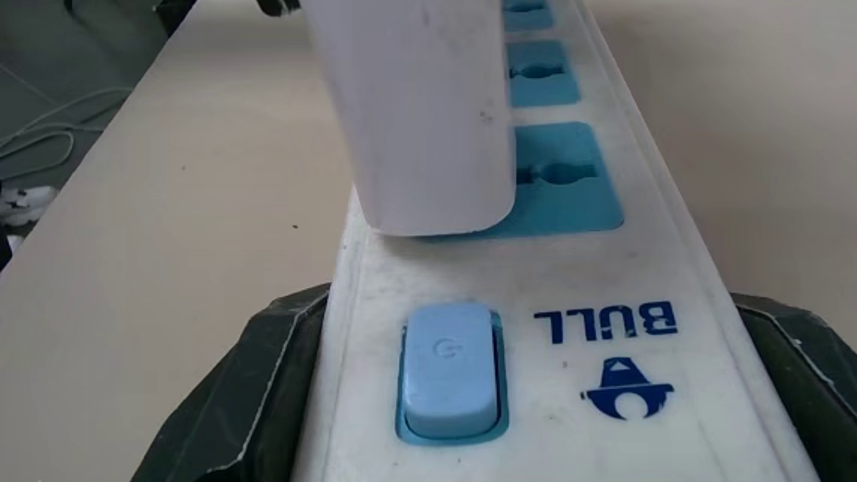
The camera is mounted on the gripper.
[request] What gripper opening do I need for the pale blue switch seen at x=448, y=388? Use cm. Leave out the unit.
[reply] 1.1
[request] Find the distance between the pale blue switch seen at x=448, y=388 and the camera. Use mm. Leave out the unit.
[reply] 66
